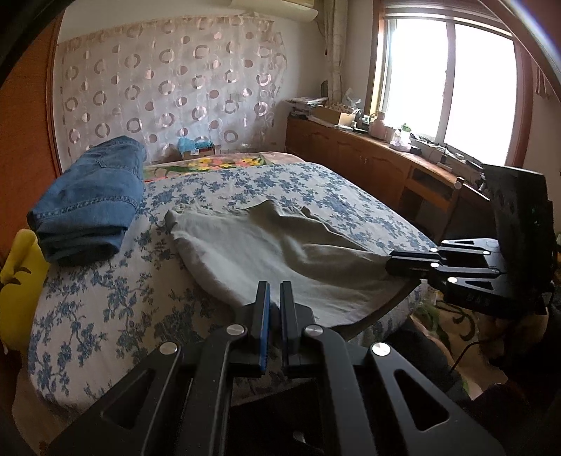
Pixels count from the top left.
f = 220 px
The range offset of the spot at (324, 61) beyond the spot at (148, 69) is 0.57 meters.
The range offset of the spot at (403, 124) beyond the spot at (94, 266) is 1.08 meters.
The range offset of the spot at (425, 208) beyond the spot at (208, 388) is 1.31 meters.
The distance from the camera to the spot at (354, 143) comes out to 1.46 meters.
